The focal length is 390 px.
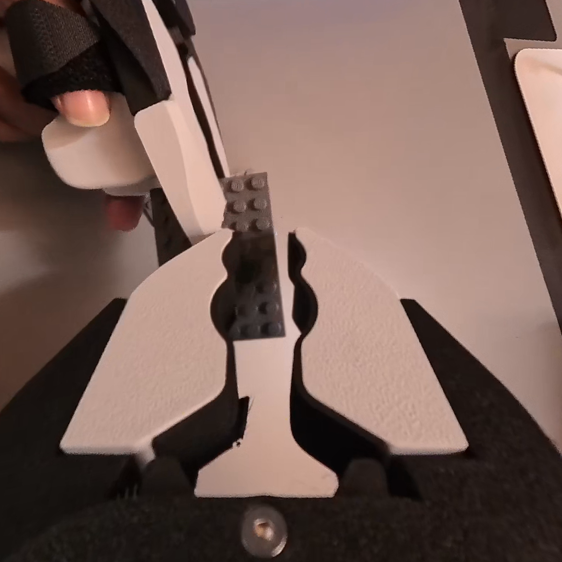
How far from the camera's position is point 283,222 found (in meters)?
0.264

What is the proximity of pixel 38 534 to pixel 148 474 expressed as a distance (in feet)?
0.050

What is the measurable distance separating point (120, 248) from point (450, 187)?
10.51 inches

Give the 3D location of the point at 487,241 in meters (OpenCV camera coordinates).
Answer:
(0.174, -0.037, 0.338)

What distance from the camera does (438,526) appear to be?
53 mm

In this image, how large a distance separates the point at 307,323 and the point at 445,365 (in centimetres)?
3.2

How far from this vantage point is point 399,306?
9.4 cm

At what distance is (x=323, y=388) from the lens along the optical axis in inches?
2.93

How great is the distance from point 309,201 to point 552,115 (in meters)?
0.298

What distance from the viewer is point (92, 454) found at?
0.206ft

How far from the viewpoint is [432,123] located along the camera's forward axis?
0.331 meters

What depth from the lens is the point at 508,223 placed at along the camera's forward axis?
35.1cm

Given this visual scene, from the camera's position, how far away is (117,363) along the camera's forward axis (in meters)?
0.077

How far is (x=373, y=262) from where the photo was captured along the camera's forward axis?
289 mm

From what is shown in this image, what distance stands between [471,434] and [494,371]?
0.291m

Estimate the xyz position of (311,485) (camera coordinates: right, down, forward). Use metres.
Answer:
(0.017, 0.124, 0.249)

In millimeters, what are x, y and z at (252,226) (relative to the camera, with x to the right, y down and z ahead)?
(-12, -22, 149)
